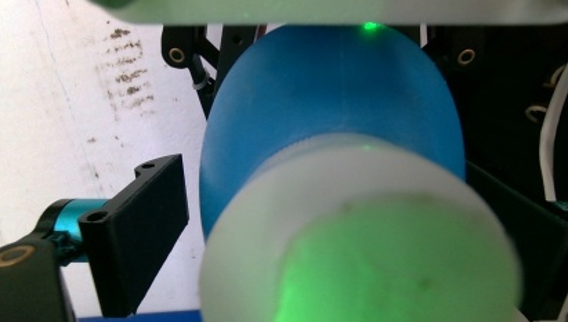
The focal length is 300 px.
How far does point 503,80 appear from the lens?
0.30 metres

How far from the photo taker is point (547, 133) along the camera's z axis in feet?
0.99

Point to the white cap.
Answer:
(361, 238)

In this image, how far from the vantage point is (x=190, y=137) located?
10.17 inches

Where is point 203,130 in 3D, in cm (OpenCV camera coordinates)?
(-6.8, -2.6, 25.6)

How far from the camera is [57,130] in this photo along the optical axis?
26.6 centimetres

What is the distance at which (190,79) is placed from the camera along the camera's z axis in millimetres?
248

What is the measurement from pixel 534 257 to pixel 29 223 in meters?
0.38

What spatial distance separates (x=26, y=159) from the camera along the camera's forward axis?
10.81 inches

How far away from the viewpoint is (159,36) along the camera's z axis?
242mm

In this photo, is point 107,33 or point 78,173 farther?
point 78,173

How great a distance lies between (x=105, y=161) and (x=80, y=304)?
158 mm

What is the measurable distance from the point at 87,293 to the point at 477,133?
0.44 m

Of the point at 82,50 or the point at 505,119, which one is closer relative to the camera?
the point at 82,50

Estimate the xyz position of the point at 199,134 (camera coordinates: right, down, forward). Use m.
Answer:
(-0.072, -0.022, 0.257)

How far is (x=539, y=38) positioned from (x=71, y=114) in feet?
1.45

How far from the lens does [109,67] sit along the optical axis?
25.0 cm

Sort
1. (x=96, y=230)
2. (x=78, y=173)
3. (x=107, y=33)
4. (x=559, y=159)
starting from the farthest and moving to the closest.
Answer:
(x=559, y=159) → (x=78, y=173) → (x=107, y=33) → (x=96, y=230)
